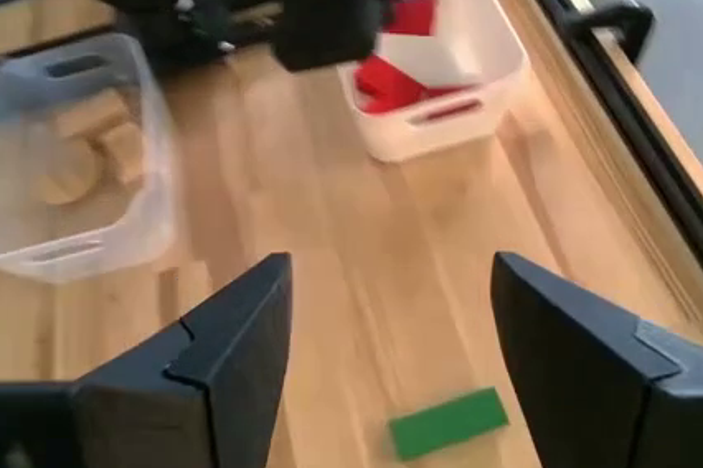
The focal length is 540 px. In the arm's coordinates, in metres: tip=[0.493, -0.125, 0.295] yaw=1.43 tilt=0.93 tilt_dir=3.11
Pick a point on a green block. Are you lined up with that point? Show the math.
Green block: pixel (451, 421)
Going straight down, the gripper lands at: (428, 438)
Gap right in the picture ≈ 0.016 m
Gap up in the picture ≈ 0.010 m
Picture right, in the arm's axes = (cos(yaw), sin(yaw)) = (cos(1.43), sin(1.43)) = (0.140, 0.990)
Picture up, in the arm's axes = (-sin(yaw), cos(yaw)) = (-0.990, 0.140)
Move = gap right × picture right + gap up × picture up = 0.016 × (0.140, 0.990) + 0.010 × (-0.990, 0.140) = (-0.008, 0.017) m
New position = tip + move = (0.493, -0.125) + (-0.008, 0.017) = (0.485, -0.108) m
Distance to move = √((-0.008)² + 0.017²) = 0.019 m
Lined up (within 0.02 m)? 0.019 < 0.02, so yes
